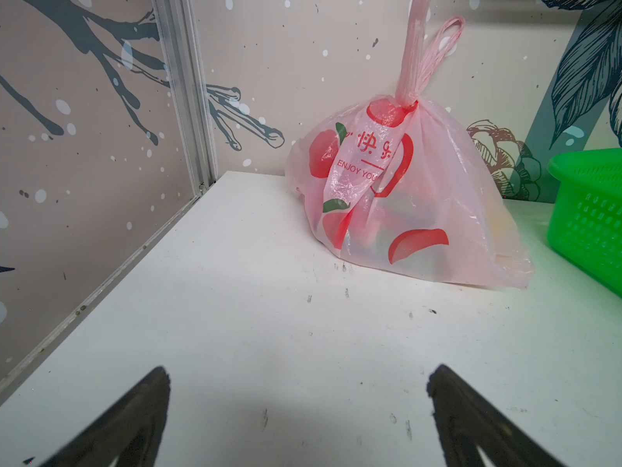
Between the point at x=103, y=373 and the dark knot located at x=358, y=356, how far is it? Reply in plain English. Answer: The camera can't see the dark knot from here.
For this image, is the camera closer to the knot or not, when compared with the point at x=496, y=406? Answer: No.
